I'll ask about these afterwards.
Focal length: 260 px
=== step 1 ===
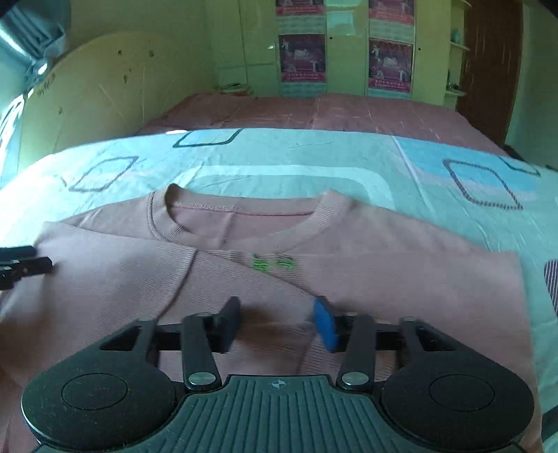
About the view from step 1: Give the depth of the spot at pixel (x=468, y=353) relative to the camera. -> Around 5.6 centimetres
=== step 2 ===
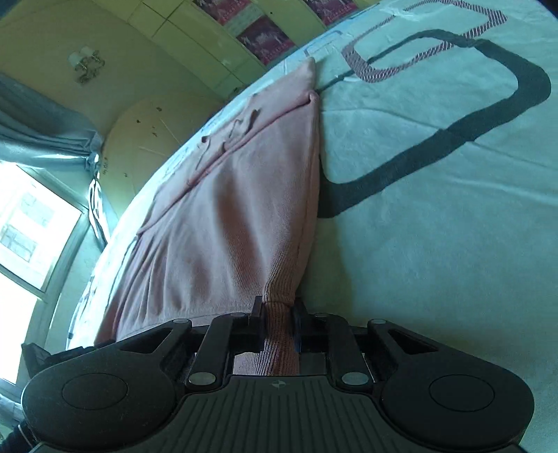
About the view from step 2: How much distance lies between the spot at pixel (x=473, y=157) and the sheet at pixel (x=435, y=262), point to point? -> Around 7.5 centimetres
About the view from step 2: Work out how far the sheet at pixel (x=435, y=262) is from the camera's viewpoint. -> Around 11.9 centimetres
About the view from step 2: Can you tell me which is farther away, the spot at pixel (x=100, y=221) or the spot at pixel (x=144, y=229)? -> The spot at pixel (x=100, y=221)
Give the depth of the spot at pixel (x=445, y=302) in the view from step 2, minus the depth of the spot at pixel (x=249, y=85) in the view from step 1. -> -192.0 centimetres
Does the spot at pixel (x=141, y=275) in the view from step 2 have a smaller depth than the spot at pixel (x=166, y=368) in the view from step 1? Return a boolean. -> False
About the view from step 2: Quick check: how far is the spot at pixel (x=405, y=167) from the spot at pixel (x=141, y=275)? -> Around 42.4 centimetres
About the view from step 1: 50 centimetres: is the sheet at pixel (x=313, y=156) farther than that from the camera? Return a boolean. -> False
